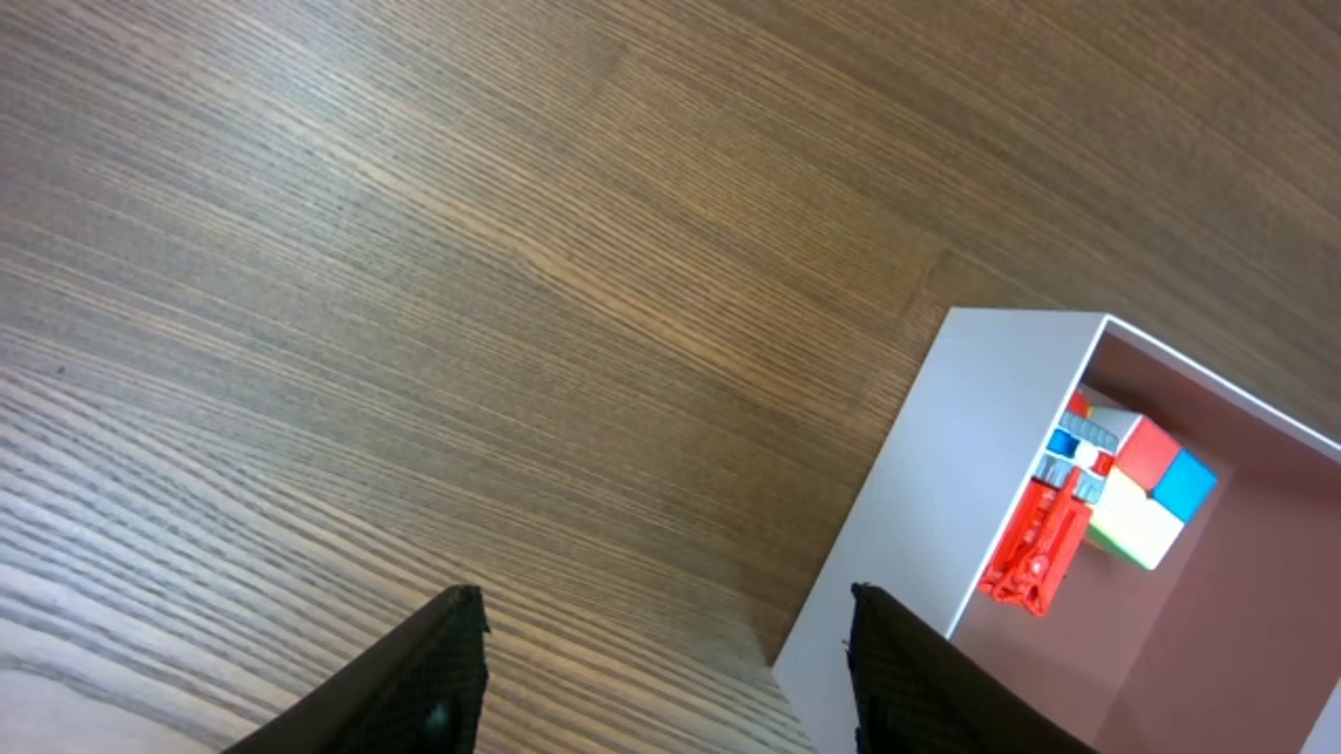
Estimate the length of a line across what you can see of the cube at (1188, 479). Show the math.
True size ~ 2.4 cm
Edges: (1168, 507), (1201, 464)
Size in pixels = sqrt((1201 - 1168)**2 + (507 - 464)**2) = 54 px
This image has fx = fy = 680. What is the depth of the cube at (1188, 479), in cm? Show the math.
Depth = focal length * true size / size in pixels = 680 * 2.4 / 54 = 30.2 cm
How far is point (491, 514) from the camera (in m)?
0.286
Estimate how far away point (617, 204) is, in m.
0.280
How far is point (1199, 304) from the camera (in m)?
0.335
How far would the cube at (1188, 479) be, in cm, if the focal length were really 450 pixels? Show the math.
Depth = focal length * true size / size in pixels = 450 * 2.4 / 54 = 20.0 cm
